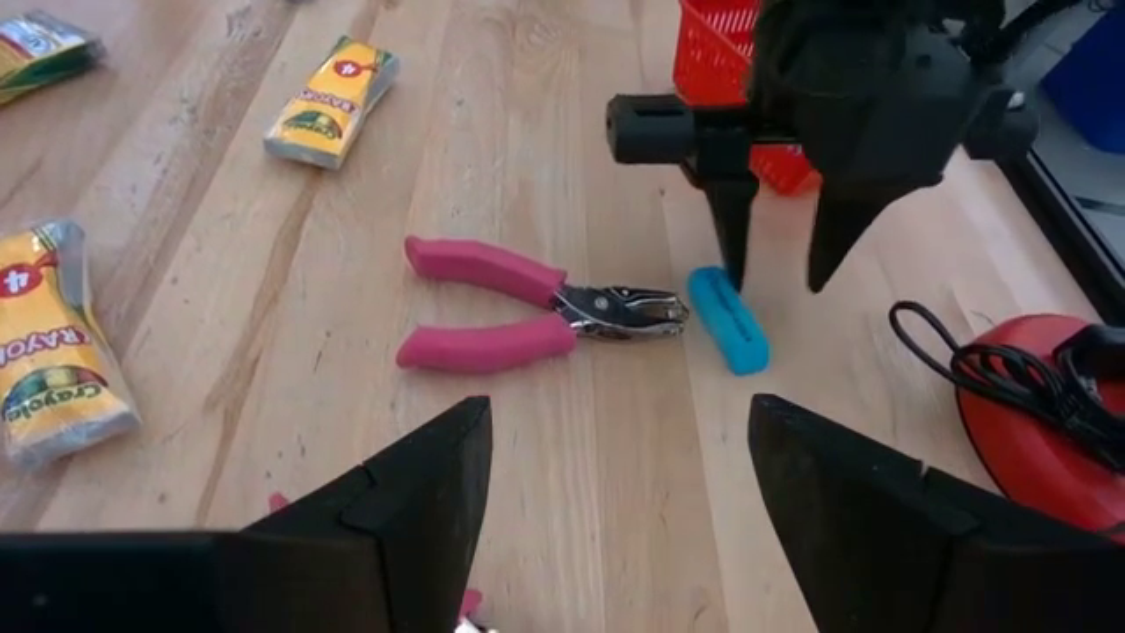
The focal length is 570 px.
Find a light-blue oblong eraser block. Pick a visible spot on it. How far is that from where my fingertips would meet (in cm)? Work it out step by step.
Where the fingertips would meet: pixel (620, 419), depth ≈ 10.9 cm
Light-blue oblong eraser block: pixel (728, 317), depth ≈ 28.0 cm
Ahead = object depth − fingertip depth = 28.0 − 10.9 = 17.1 cm
Right of the fingertips ≈ 6.9 cm
Down from the fingertips ≈ -2.1 cm
Straight-line distance = √(ahead² + right² + down²) = √(17.1² + 6.9² + (-2.1)²) = 18.6 cm
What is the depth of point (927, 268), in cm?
35.5
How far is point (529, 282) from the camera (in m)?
0.261
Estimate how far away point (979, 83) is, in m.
0.183
